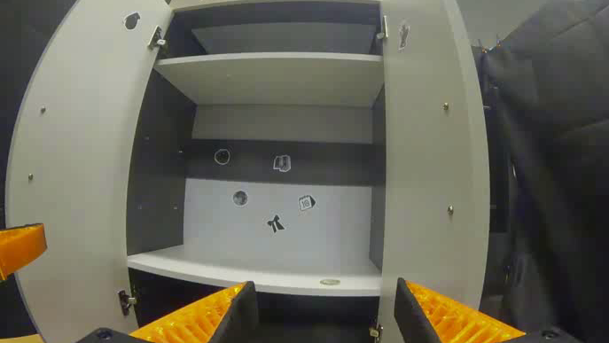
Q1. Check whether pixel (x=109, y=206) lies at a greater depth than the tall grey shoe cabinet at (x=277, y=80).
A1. Nope

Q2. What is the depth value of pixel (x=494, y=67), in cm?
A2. 101.5 centimetres

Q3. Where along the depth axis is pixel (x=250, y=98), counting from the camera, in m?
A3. 0.699 metres

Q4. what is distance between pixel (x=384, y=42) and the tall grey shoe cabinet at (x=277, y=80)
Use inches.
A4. 9.6 inches

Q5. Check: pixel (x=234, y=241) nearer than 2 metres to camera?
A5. Yep

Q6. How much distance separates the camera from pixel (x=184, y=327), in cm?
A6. 9.2 centimetres

